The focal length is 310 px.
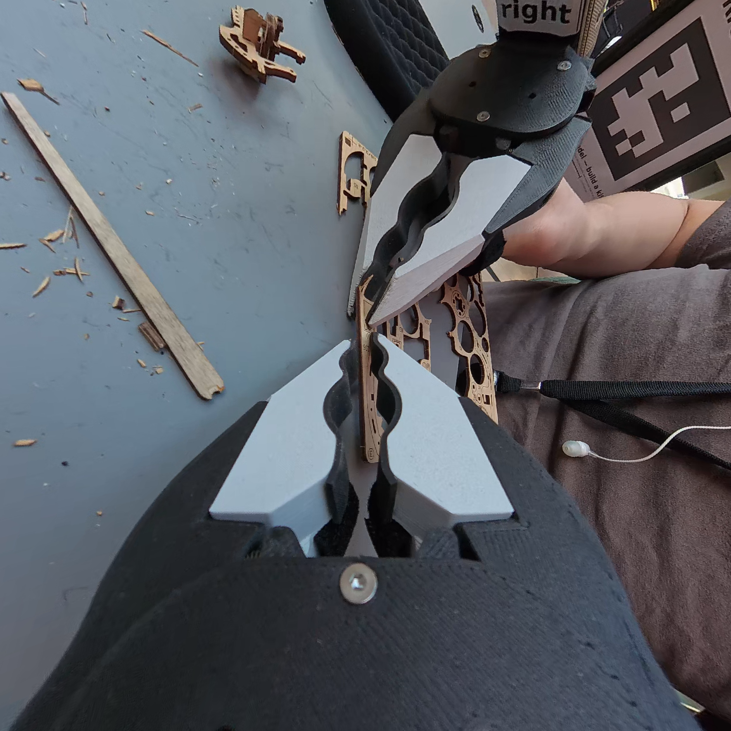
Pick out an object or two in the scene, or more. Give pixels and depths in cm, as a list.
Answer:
- desk (221,219): 12.4 cm

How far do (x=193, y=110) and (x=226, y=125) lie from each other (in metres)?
0.013

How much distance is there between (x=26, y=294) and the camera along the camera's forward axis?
82 mm

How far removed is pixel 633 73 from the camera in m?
0.519

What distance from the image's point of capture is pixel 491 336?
0.971ft

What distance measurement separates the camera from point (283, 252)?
141 millimetres

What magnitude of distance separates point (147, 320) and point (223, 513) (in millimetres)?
69

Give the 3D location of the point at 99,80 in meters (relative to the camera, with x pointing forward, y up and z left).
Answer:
(0.103, 0.093, 0.086)

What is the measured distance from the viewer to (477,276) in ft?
0.839

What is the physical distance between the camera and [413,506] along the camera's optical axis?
6.8 centimetres

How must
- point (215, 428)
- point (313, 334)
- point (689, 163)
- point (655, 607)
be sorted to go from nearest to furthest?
point (215, 428)
point (313, 334)
point (655, 607)
point (689, 163)

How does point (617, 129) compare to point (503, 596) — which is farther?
point (617, 129)

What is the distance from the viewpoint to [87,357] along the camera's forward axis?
0.088 metres

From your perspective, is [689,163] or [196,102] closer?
[196,102]

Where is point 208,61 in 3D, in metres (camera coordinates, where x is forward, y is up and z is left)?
(0.133, 0.127, 0.066)

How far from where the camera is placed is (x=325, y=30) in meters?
0.193

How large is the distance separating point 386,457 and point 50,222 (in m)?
0.112

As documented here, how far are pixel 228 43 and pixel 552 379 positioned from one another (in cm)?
28.7
